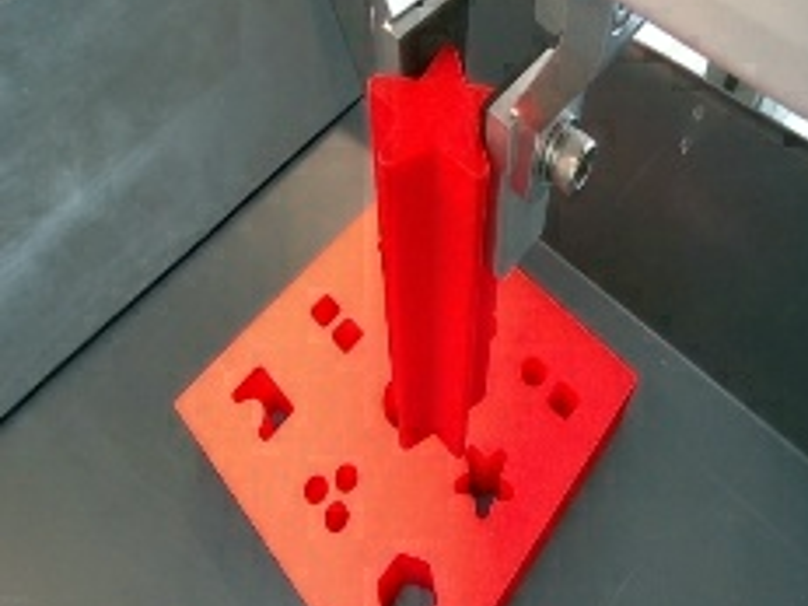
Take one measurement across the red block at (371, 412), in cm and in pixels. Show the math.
Physical size ~ 22.8 cm
Edge pixels: (268, 309), (525, 566)
Size in pixels = sqrt((525 - 268)**2 + (566 - 309)**2) = 363 px
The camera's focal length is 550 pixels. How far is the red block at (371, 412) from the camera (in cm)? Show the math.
Depth = focal length * physical size / size in pixels = 550 * 22.8 / 363 = 34.5 cm
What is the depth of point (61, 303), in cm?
44.0
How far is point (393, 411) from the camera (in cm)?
38.0
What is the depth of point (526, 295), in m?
0.41
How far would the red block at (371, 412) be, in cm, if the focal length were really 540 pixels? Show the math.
Depth = focal length * physical size / size in pixels = 540 * 22.8 / 363 = 33.9 cm
